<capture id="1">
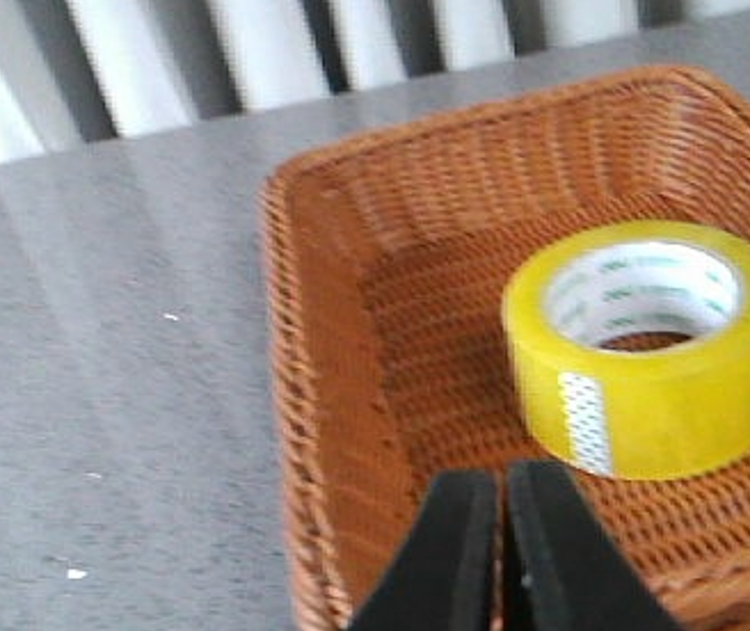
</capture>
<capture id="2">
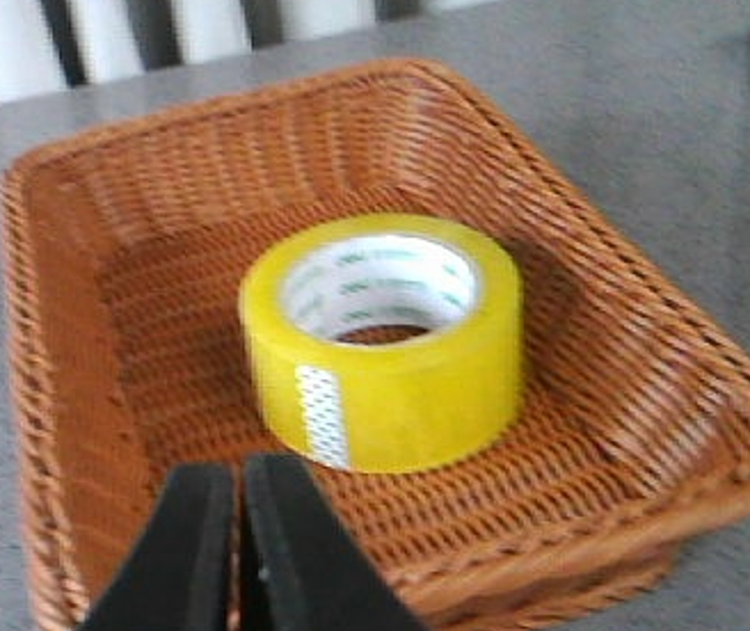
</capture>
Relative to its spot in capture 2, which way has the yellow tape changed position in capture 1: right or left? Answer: right
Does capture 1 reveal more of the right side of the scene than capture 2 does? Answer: no
